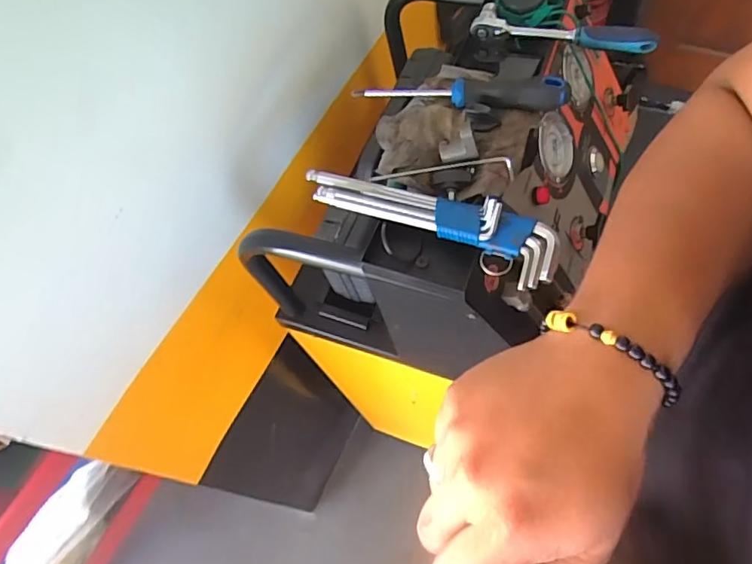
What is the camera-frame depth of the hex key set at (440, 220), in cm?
45.2
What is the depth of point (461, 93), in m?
0.502
